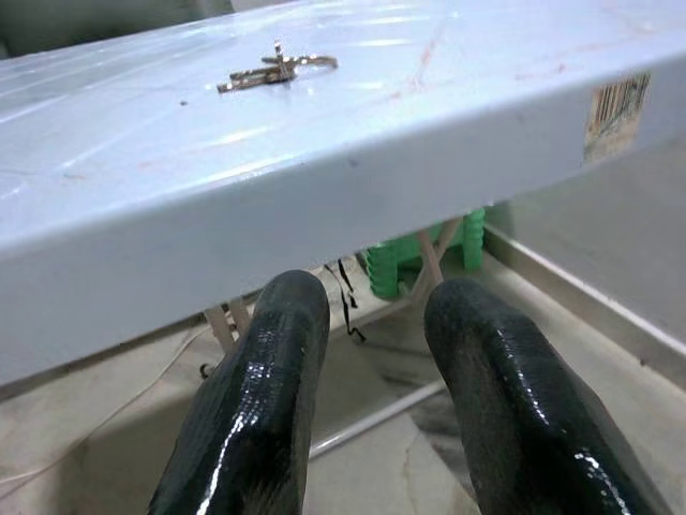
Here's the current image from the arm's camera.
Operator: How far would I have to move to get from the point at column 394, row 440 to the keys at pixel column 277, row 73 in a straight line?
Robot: The distance is about 80.8cm.
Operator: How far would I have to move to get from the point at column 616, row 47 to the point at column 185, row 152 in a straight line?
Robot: The distance is about 20.3cm.
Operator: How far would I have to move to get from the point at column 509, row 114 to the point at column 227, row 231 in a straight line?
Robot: The distance is about 11.9cm.
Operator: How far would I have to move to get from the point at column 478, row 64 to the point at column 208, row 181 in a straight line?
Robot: The distance is about 14.8cm.
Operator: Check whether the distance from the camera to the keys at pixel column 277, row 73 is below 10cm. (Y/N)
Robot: N
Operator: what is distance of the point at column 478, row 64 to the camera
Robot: That's 21.4cm.
